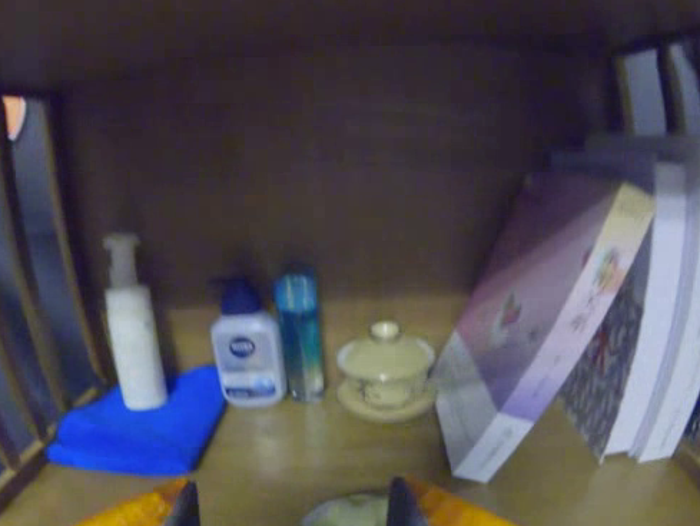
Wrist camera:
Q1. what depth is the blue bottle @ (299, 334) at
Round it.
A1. 38 cm.

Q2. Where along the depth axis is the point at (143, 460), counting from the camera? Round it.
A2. 29 cm.

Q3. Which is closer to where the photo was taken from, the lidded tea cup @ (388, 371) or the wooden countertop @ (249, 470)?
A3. The wooden countertop.

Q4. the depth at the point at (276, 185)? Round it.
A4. 39 cm.

